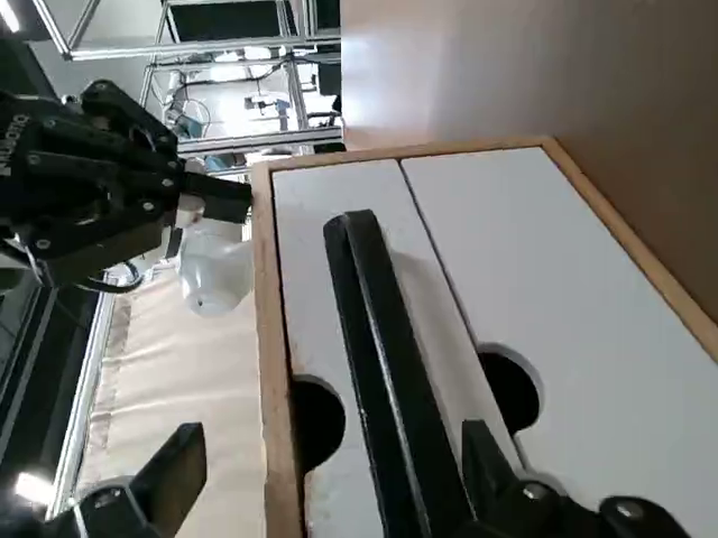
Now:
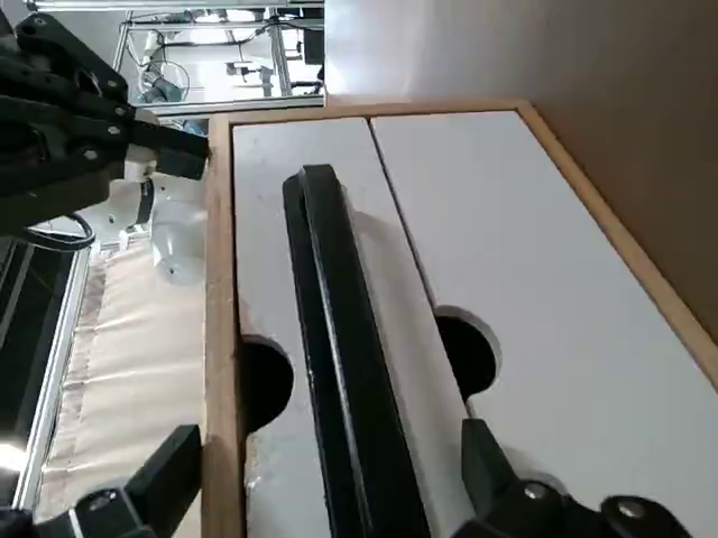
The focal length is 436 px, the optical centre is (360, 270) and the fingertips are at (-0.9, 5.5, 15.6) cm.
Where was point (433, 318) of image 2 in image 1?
[475, 354]
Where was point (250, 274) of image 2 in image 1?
[297, 315]
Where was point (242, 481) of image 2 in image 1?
[303, 519]
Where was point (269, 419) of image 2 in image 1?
[325, 458]
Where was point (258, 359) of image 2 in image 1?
[309, 398]
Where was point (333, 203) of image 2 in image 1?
[377, 247]
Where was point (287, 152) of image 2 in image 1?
[325, 196]
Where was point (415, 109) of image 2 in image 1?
[443, 148]
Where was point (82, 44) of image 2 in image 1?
[137, 103]
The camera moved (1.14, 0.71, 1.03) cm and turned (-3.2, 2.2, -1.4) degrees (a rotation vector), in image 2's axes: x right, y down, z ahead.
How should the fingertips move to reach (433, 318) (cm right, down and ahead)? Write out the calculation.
Same point in image 1: (475, 354)
Lens distortion: small
Corrected for the turn = (475, 354) rotated by (3.2, -2.2, 1.4) degrees = (455, 331)
Parallax in x = 455 − 433 = 22 px
Pixels from centre = 455 − 360 = 95 px
Depth = (focal length × move right − pixels from centre × move ahead) ÷ parallax = (436 × 1.14 − 95 × 1.03) ÷ 22 = (497.04 − 97.85) ÷ 22 = 399.19 ÷ 22 = 18.1 cm
Right of the camera = (x − centre x) × depth ÷ focal length = (433 − 360) × 18.1 ÷ 436 = 3.0 cm
Down from the camera = (y − centre y) × depth ÷ focal length = (318 − 270) × 18.1 ÷ 436 = 2.0 cm
From the fingertips = (right, down, depth) − fingertips = (3.0, 2.0, 18.1) − (-0.9, 5.5, 15.6) = (3.9, -3.5, 2.5) cm
Would closing now pinch that exact spot? no
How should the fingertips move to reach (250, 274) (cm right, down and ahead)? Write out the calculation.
Same point in image 1: (297, 315)
Lens distortion: small
Corrected for the turn = (297, 315) rotated by (3.2, -2.2, 1.4) degrees = (279, 289)
Parallax in x = 279 − 250 = 29 px
Pixels from centre = 279 − 360 = -81 px
Depth = (focal length × move right − pixels from centre × move ahead) ÷ parallax = (436 × 1.14 − (-81) × 1.03) ÷ 29 = (497.04 − (-83.43)) ÷ 29 = 580.47 ÷ 29 = 20.0 cm
Right of the camera = (x − centre x) × depth ÷ focal length = (250 − 360) × 20.0 ÷ 436 = -5.0 cm
Down from the camera = (y − centre y) × depth ÷ focal length = (274 − 270) × 20.0 ÷ 436 = 0.2 cm
From the fingertips = (right, down, depth) − fingertips = (-5.0, 0.2, 20.0) − (-0.9, 5.5, 15.6) = (-4.1, -5.3, 4.4) cm
Would closing now pinch that exact spot? no
